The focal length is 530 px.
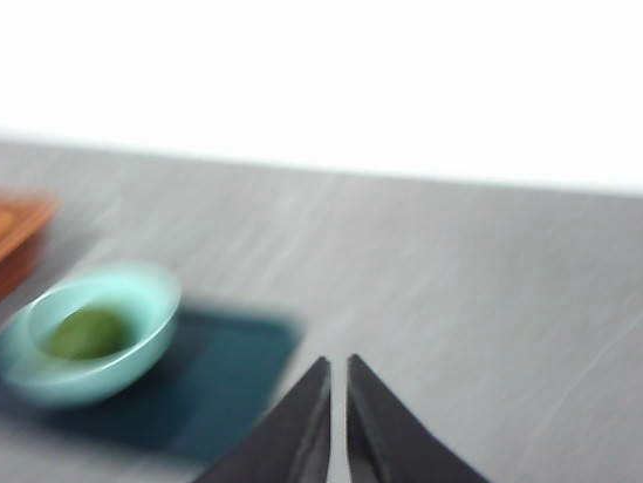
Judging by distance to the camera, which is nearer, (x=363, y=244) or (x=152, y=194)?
(x=363, y=244)

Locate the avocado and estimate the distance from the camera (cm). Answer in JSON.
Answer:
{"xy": [87, 333], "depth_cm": 42.0}

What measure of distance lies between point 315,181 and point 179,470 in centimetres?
45.7

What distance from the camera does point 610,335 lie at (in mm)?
481

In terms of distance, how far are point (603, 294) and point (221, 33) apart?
0.565m

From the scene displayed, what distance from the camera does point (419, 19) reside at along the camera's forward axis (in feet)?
2.095

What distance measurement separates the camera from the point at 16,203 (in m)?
0.589

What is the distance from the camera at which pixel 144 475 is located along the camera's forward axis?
0.377 meters

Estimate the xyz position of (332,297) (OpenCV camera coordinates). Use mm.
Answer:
(11, 57, 537)

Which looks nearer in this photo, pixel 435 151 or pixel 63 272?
pixel 63 272

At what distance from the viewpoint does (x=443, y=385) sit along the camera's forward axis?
437mm

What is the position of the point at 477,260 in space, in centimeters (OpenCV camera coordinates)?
(17.3, 2.2, 58.3)

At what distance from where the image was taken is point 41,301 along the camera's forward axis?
0.450m

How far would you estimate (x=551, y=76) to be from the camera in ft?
2.093

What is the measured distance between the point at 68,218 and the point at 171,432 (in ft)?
1.240

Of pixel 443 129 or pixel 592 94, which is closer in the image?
pixel 592 94

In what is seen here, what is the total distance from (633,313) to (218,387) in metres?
0.395

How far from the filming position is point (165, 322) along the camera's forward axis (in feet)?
1.436
